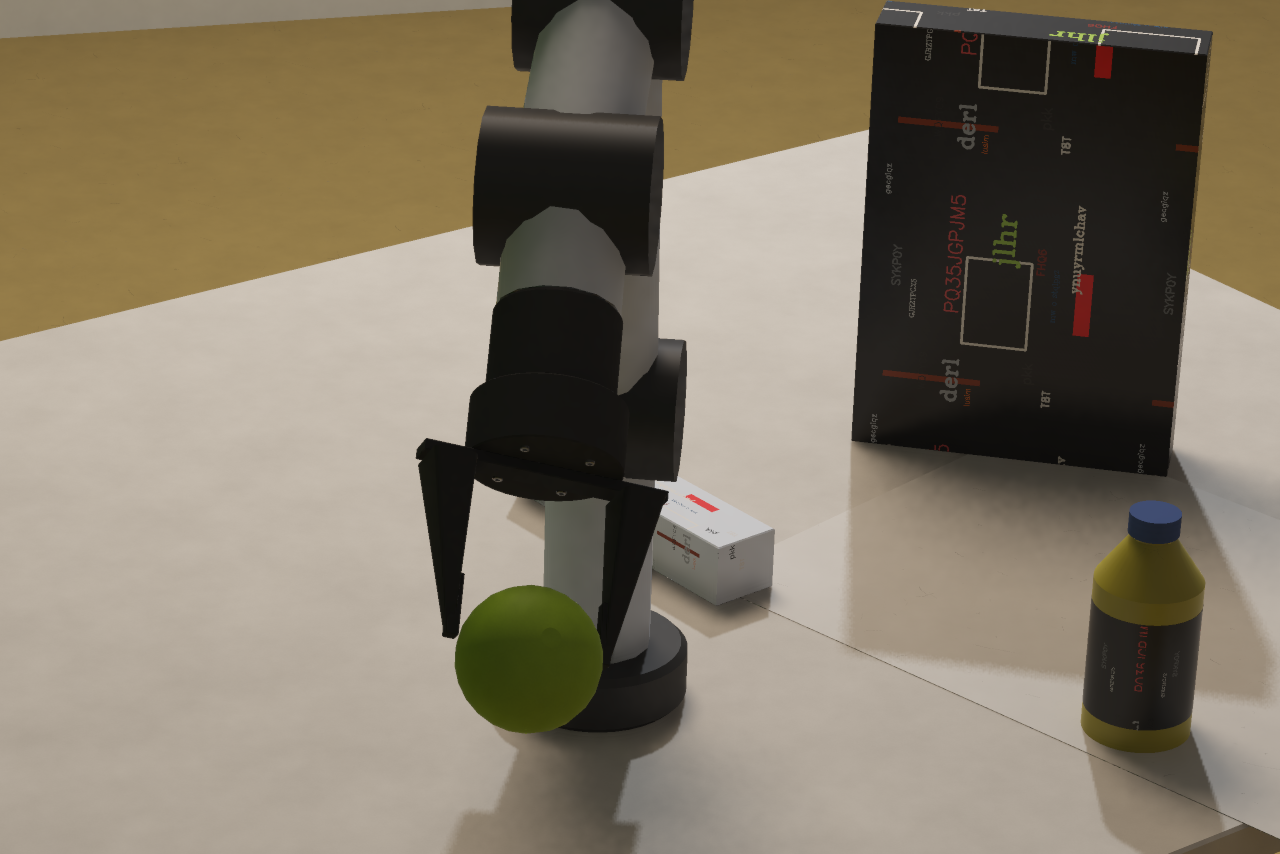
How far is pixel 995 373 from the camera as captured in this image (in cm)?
256.6

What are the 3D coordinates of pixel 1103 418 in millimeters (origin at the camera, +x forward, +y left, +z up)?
(2563, -308, 6)

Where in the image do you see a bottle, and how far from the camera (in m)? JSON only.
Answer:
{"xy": [1143, 637], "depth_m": 2.200}

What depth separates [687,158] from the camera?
507.3 centimetres

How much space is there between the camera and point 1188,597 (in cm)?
219.7

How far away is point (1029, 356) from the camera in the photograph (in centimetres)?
255.6

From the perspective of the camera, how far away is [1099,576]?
2.21 metres

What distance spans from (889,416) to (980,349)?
0.08 metres

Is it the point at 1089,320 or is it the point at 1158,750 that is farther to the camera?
the point at 1089,320

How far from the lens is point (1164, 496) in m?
2.54

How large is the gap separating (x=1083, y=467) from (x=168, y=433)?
61.5 centimetres

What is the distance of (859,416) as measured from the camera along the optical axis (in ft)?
8.53

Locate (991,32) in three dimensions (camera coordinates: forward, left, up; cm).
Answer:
(247.3, -22.6, 25.3)

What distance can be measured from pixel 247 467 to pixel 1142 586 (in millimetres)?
652

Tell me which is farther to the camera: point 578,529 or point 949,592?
point 949,592

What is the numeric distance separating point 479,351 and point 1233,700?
674 millimetres

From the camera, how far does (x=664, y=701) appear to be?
224.4cm

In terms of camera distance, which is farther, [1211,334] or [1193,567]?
[1211,334]
